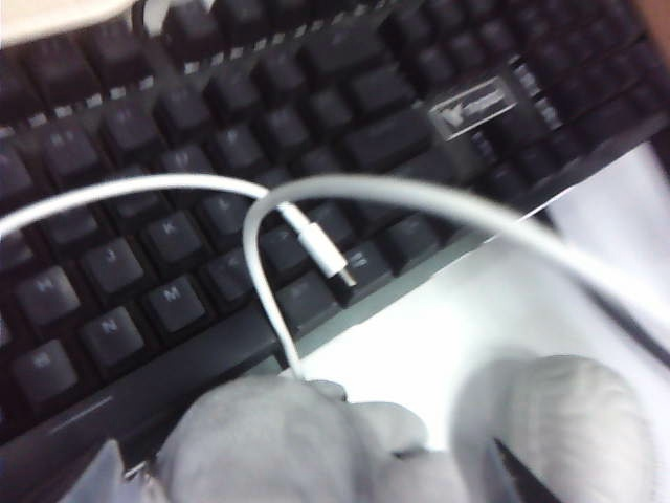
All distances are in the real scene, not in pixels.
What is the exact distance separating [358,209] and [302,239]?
26 millimetres

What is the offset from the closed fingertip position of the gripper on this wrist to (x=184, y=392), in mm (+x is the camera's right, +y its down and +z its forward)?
(-38, 3, 46)

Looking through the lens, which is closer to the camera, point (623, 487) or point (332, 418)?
point (332, 418)

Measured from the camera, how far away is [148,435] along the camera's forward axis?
0.14 m

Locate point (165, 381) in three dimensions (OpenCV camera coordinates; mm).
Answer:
(-52, 38, 140)

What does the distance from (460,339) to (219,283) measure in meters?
0.11

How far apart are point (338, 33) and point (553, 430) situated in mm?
165

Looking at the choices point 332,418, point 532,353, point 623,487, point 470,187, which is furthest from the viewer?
point 532,353

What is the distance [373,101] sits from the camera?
7.22 inches

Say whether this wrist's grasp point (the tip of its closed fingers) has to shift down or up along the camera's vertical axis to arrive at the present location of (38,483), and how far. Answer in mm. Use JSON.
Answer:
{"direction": "down", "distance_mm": 23}

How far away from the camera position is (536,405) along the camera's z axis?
0.17 meters

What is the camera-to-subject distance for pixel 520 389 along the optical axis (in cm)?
18.3

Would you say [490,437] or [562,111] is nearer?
[490,437]

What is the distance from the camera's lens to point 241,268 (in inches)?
6.06

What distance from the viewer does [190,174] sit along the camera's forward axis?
0.15 metres

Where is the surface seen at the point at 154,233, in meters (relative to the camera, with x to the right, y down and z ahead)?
(-0.059, -0.006, 0.148)

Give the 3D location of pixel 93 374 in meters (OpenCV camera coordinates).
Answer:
(-0.071, 0.035, 0.136)

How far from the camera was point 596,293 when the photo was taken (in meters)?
0.23

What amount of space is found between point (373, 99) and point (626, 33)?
15.1 centimetres

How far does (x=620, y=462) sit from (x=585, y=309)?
8.8cm

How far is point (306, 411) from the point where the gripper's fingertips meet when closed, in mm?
22

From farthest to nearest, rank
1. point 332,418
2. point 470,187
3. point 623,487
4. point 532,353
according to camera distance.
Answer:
1. point 532,353
2. point 470,187
3. point 623,487
4. point 332,418

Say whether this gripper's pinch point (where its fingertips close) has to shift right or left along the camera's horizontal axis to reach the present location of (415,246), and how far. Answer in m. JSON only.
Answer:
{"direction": "right", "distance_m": 0.036}

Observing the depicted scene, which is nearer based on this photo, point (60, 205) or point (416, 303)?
point (60, 205)

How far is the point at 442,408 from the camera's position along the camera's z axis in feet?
0.65

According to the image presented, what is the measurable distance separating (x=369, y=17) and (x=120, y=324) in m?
0.15

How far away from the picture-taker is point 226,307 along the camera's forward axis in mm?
151
